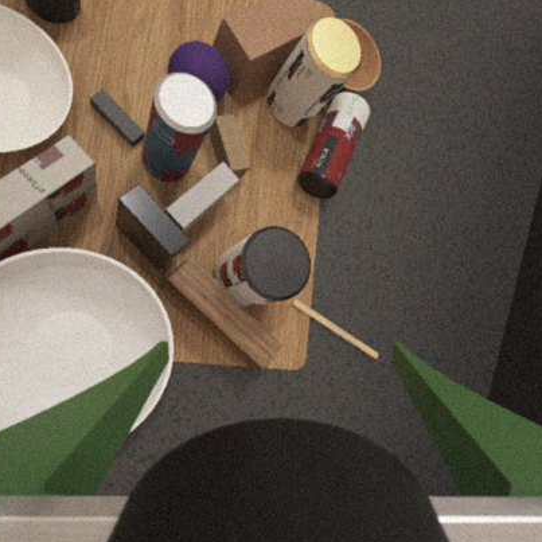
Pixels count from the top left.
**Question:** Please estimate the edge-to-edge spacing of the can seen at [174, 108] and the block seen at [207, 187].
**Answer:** 2.2 cm

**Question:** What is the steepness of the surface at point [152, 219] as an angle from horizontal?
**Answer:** 0 degrees

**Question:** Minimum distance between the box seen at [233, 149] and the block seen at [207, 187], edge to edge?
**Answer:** 1.4 cm

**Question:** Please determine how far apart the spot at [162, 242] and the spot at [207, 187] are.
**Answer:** 9.1 cm

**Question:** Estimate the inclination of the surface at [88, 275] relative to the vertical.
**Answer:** 41 degrees

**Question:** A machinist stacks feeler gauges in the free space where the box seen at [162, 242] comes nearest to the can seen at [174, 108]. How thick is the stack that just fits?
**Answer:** 4.7 cm

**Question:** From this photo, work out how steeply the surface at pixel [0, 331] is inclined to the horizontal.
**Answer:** 36 degrees

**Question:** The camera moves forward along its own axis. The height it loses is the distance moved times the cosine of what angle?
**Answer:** 23 degrees

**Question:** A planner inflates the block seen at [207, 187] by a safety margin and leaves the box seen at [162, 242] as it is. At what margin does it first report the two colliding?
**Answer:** 1.2 cm

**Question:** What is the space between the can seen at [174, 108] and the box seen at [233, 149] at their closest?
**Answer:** 3.3 cm

